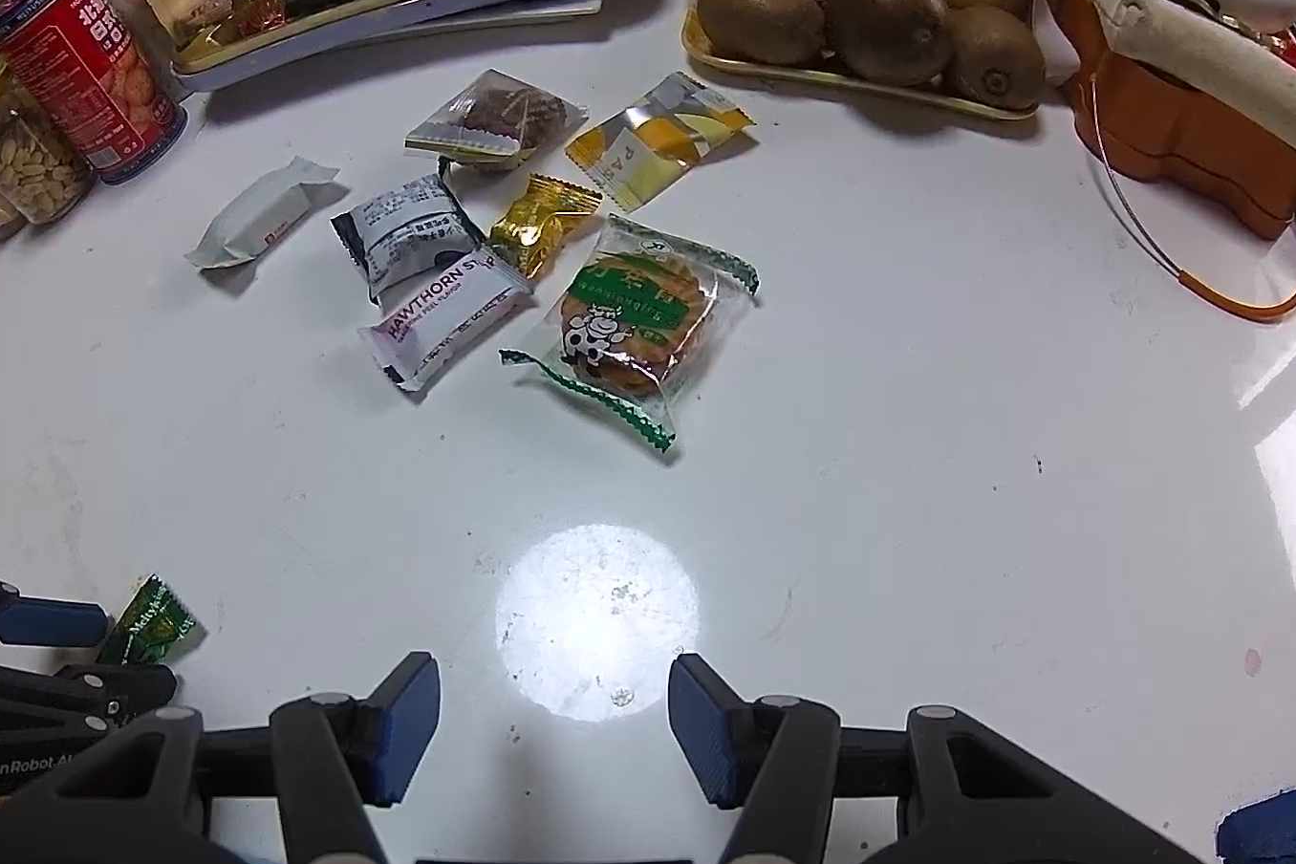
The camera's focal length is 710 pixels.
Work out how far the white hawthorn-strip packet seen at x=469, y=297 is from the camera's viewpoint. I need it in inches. 10.4
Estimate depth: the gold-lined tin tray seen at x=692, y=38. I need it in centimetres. 30.9
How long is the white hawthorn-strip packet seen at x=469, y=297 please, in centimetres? 6.3
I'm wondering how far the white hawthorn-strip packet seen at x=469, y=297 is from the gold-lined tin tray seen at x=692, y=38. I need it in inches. 7.7
